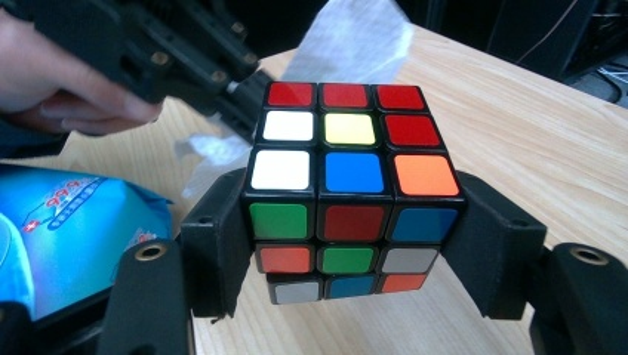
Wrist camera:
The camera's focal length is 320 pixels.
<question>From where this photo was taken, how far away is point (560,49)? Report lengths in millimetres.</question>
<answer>1187 millimeters.</answer>
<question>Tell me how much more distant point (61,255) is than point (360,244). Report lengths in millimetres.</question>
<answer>74 millimeters.</answer>
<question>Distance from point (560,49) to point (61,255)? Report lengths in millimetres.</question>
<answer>1557 millimeters.</answer>
